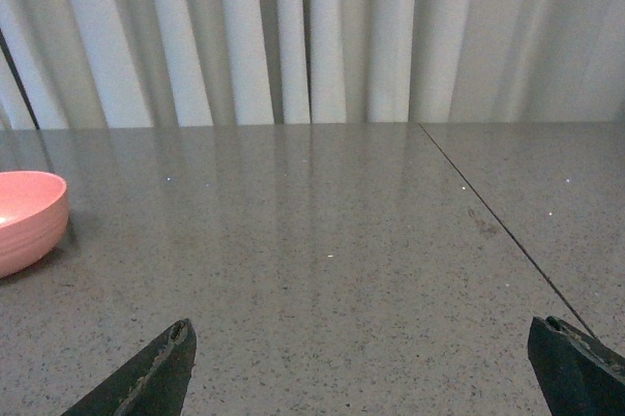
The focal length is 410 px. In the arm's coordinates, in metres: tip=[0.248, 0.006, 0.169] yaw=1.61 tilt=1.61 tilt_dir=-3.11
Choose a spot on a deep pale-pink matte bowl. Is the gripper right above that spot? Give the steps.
Deep pale-pink matte bowl: pixel (10, 231)
Where the gripper would land: below the image
Offset right in the image ≈ -0.234 m
Offset up in the image ≈ 0.189 m
Image right, in the arm's axes = (cos(yaw), sin(yaw)) = (cos(1.61), sin(1.61)) = (-0.039, 0.999)
Image up, in the arm's axes = (-sin(yaw), cos(yaw)) = (-0.999, -0.039)
Move = offset right × image right + offset up × image up = -0.234 × (-0.039, 0.999) + 0.189 × (-0.999, -0.039) = (-0.180, -0.241) m
New position = tip + move = (0.248, 0.006) + (-0.180, -0.241) = (0.068, -0.235) m
Distance to move = √((-0.180)² + (-0.241)²) = 0.301 m
Lined up (within 0.02 m)? 0.301 ≥ 0.02, so no
